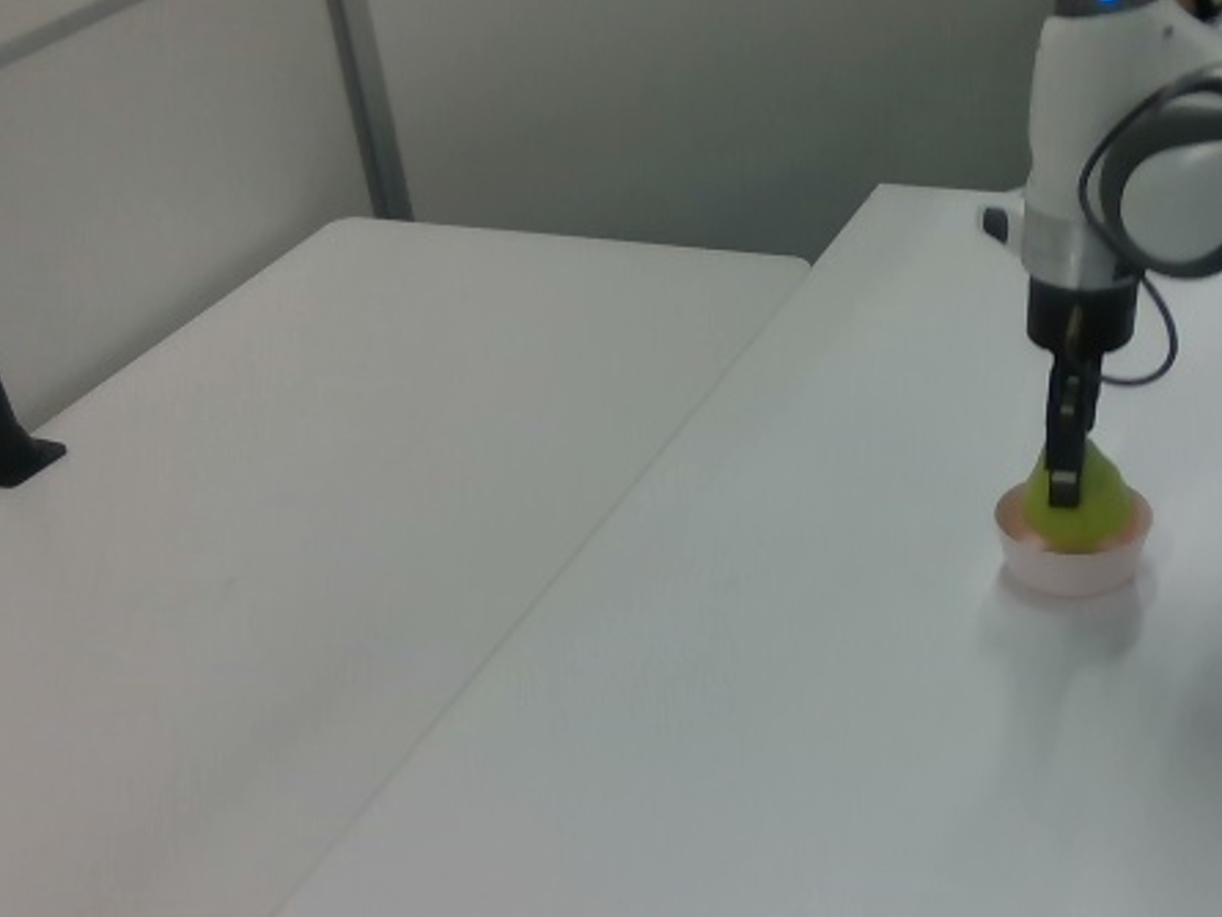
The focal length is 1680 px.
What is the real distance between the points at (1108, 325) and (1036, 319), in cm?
4.9
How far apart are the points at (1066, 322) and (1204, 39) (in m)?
0.199
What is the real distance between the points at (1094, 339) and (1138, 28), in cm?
20.7
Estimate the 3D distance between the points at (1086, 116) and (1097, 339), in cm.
15.7
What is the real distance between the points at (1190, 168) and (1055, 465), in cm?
27.8
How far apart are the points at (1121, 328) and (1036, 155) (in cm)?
13.3
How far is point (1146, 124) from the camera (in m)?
0.955
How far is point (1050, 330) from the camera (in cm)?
113.9
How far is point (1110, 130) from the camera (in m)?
1.037
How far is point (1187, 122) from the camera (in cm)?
94.0
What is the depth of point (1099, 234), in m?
1.079
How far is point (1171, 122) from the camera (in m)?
0.947
